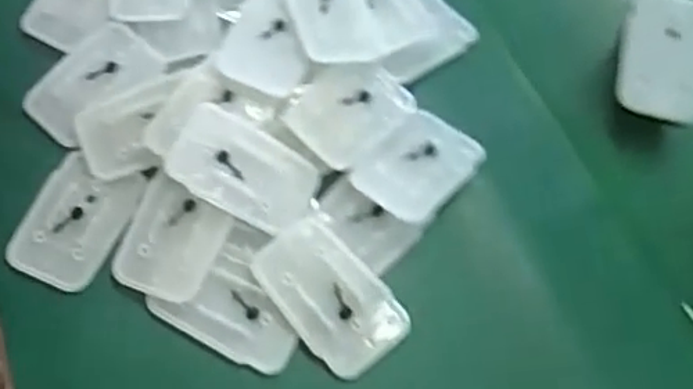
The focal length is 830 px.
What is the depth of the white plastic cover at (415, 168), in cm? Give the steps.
Endpoints: (457, 129), (381, 209)
Actual span ≈ 5.5 cm
Span in the image = √((457 − 381)² + (209 − 129)²) = 110 px
Depth = focal length × actual span / span in the image = 830 × 5.5 / 110 = 41.5 cm
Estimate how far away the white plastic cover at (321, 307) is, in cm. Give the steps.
Endpoints: (276, 235), (381, 359)
Actual span ≈ 7.4 cm
Span in the image = √((381 − 276)² + (359 − 235)²) = 162 px
Depth = focal length × actual span / span in the image = 830 × 7.4 / 162 = 37.9 cm
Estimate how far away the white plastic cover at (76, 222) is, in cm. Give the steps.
Endpoints: (137, 173), (68, 293)
Actual span ≈ 6.7 cm
Span in the image = √((137 − 68)² + (293 − 173)²) = 138 px
Depth = focal length × actual span / span in the image = 830 × 6.7 / 138 = 40.3 cm
